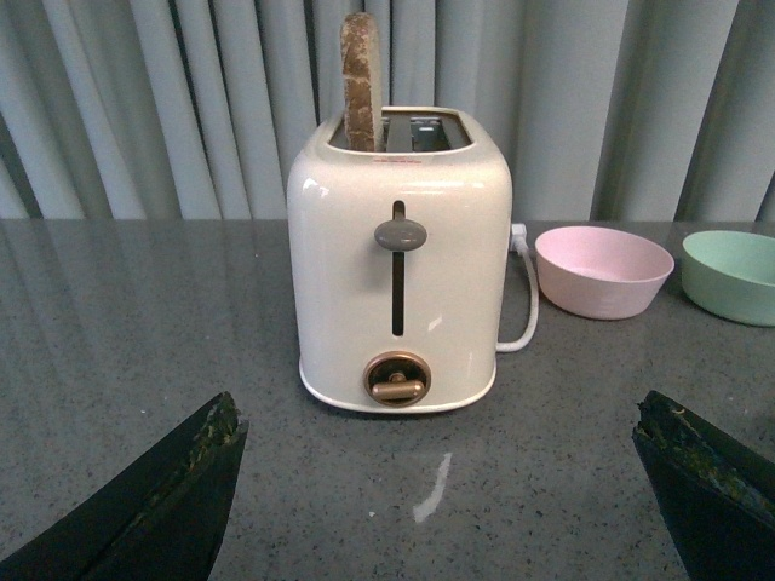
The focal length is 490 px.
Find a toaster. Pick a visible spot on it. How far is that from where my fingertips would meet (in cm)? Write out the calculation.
Where the fingertips would meet: pixel (429, 399), depth ≈ 10.2 cm
Toaster: pixel (400, 229), depth ≈ 21.8 cm
Ahead = object depth − fingertip depth = 21.8 − 10.2 = 11.6 cm
Right of the fingertips ≈ -0.3 cm
Down from the fingertips ≈ -5.2 cm
Total distance = √(ahead² + right² + down²) = √(11.6² + (-0.3)² + (-5.2)²) = 12.7 cm
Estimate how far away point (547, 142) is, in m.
0.573
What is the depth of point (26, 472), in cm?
27.4
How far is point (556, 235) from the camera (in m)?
0.475
